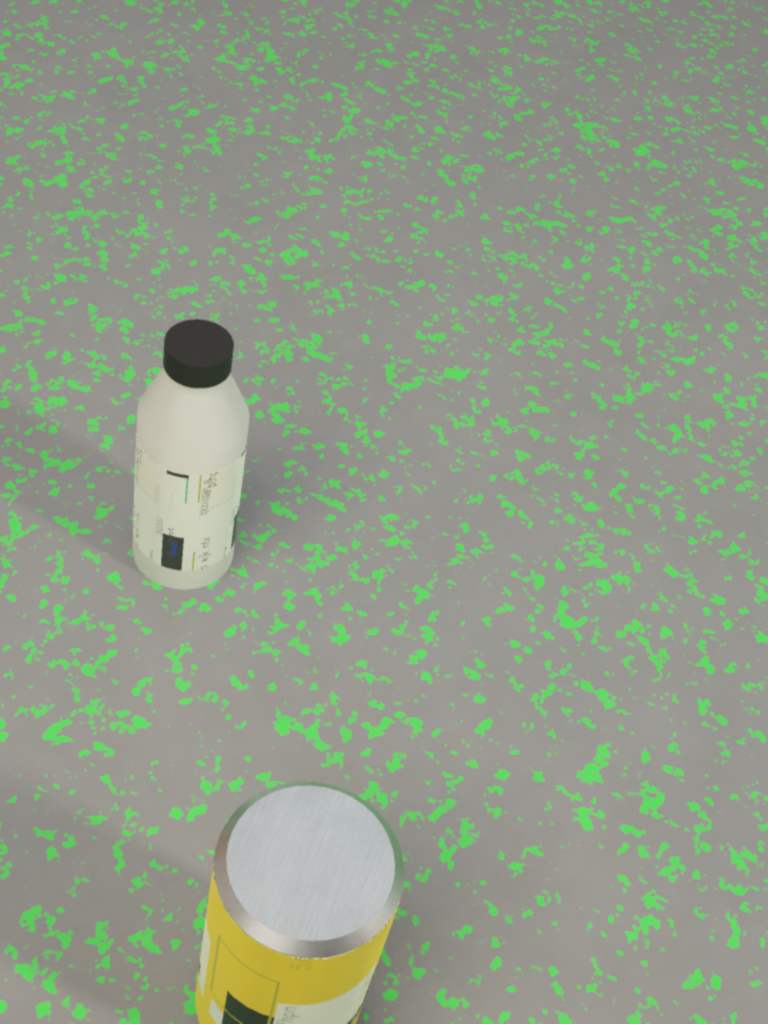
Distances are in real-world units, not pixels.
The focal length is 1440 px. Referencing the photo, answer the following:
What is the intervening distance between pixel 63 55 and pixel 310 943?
71.8 centimetres

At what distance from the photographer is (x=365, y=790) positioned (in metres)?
0.654

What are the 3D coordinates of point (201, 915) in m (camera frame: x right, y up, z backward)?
(-0.076, -0.169, -0.603)

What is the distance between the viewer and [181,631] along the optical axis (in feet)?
2.282

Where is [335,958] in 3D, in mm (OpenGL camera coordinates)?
(-16, -148, -479)

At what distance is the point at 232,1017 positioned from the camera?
530 mm

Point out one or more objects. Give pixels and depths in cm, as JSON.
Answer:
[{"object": "bottle", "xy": [189, 460], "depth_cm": 64.1}]

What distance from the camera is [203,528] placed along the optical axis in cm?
67.9

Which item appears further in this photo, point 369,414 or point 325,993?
point 369,414

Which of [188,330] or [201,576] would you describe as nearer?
[188,330]

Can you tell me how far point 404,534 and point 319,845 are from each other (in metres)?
0.282

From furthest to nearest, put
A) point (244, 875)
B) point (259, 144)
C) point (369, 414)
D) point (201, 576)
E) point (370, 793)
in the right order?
point (259, 144) > point (369, 414) > point (201, 576) > point (370, 793) > point (244, 875)

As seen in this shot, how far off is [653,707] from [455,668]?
0.327 ft

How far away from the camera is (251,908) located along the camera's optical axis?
1.571ft

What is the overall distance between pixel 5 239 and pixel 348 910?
0.525 m

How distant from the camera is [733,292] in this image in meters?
0.935

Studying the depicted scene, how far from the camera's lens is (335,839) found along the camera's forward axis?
1.641 feet

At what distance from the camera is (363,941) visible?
481 millimetres
